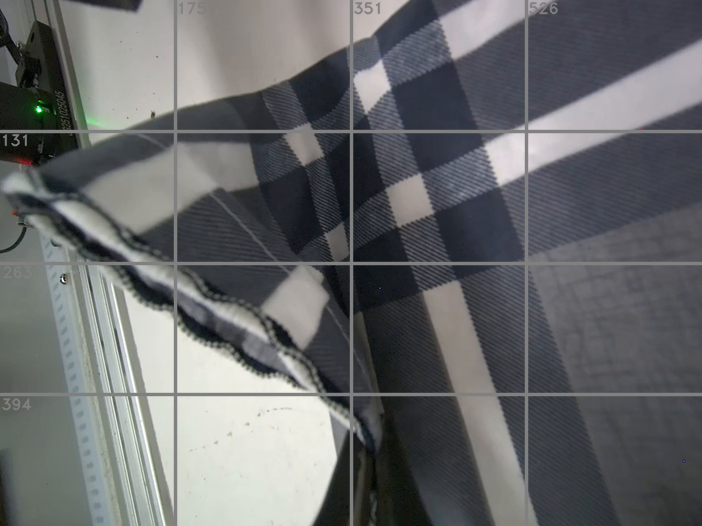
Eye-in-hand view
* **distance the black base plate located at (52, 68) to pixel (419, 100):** 37.2 cm
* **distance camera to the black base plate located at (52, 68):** 28.6 cm
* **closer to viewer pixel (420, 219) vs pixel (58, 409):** Pixel (420, 219)
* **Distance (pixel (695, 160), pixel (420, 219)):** 7.3 cm
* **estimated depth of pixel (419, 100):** 10.6 cm
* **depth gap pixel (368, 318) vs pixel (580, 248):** 3.7 cm
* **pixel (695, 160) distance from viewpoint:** 7.3 cm
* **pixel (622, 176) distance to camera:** 8.0 cm
